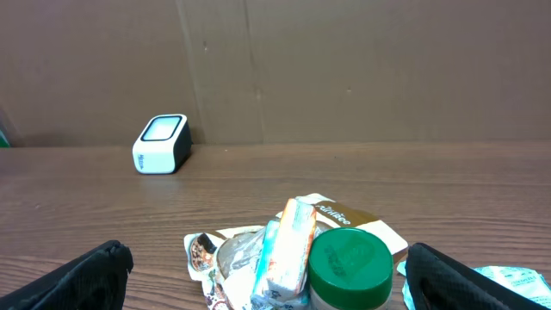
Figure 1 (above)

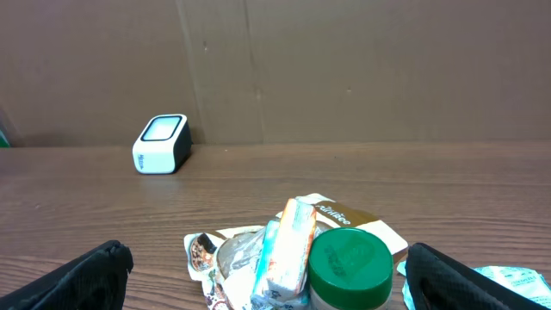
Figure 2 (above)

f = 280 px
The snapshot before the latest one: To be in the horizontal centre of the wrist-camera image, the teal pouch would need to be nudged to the left.
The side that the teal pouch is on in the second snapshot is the right.
